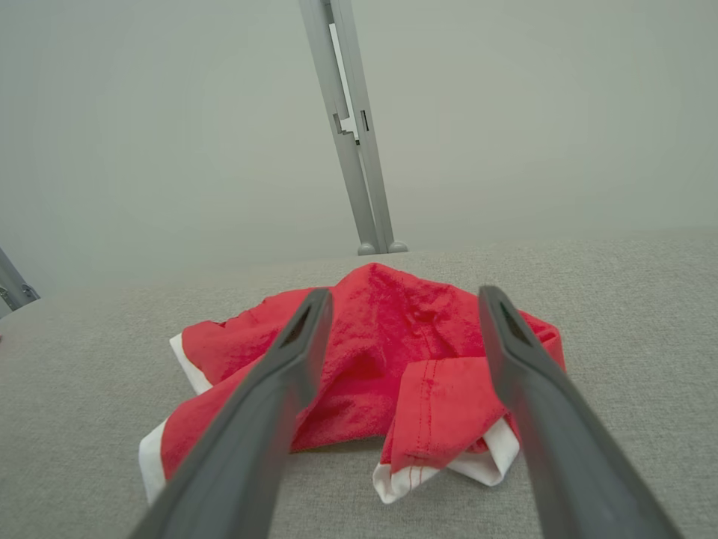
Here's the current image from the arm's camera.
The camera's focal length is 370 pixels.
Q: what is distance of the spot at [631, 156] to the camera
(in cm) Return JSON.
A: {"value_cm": 56.6}
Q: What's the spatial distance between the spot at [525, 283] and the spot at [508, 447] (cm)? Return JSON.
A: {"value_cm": 18.5}
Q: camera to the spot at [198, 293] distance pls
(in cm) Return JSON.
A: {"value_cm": 46.7}
